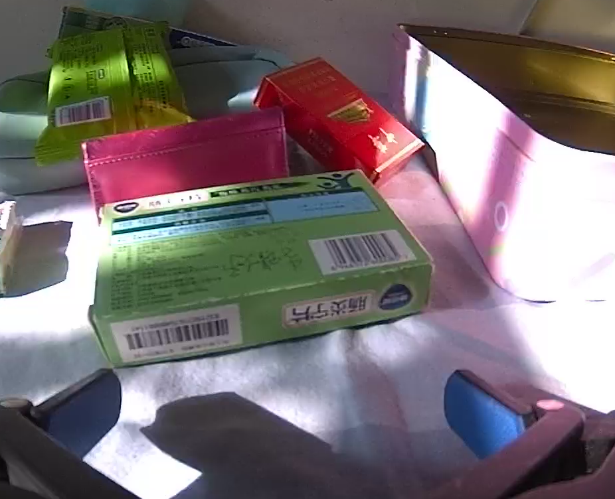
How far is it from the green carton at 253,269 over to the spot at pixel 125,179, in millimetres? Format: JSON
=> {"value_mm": 90}
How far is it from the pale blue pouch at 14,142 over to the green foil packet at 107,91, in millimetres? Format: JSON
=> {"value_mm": 66}
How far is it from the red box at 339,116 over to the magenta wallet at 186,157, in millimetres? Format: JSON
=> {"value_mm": 90}
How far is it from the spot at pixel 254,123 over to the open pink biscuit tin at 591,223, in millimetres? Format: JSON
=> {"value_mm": 161}
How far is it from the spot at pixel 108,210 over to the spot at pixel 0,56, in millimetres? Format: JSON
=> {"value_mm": 352}
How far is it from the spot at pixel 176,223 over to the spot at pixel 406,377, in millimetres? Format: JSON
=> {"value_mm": 106}
